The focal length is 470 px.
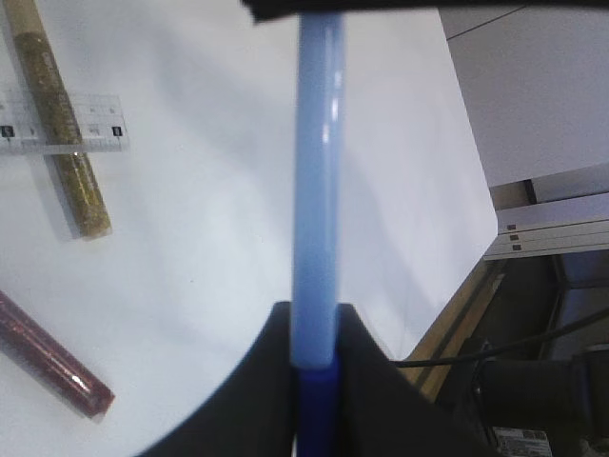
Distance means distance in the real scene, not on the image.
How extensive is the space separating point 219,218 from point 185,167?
38 millimetres

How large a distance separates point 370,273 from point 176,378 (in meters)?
0.217

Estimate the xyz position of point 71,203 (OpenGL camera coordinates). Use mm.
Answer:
(-109, 4, -220)

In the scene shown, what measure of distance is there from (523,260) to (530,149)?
8.014 ft

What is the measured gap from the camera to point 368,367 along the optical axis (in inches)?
3.40

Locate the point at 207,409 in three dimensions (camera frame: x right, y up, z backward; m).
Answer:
(-0.015, -0.031, -0.073)

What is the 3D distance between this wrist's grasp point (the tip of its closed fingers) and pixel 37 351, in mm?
135

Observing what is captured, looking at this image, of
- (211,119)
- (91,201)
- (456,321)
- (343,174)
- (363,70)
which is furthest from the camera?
(456,321)

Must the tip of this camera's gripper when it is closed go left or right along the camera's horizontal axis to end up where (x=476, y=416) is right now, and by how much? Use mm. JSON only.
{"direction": "right", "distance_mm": 167}

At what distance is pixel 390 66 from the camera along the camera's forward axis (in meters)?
0.540

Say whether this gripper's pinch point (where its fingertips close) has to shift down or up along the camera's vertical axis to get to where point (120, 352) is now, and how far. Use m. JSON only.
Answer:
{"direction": "down", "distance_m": 0.036}

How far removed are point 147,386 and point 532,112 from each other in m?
1.092

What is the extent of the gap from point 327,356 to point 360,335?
1.8 centimetres

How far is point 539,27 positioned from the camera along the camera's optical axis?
99.0 centimetres

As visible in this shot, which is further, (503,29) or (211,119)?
(503,29)

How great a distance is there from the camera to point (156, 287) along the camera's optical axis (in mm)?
251

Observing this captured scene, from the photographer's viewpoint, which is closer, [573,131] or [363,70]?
[363,70]

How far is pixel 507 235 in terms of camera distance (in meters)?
2.838

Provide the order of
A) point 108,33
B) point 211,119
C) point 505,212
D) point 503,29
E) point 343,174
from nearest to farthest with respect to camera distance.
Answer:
point 108,33 → point 211,119 → point 343,174 → point 503,29 → point 505,212

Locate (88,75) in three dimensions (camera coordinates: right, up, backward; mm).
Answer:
(-111, 71, -243)

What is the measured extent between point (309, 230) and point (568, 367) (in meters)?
0.469

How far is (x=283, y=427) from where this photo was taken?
7.5 centimetres

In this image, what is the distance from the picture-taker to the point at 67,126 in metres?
0.217

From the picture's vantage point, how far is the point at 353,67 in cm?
46.8

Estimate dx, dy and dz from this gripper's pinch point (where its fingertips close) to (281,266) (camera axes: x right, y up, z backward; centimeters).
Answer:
(-1.9, -0.6, -21.1)

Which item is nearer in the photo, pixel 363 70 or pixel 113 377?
pixel 113 377

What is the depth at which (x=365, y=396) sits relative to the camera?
77 mm
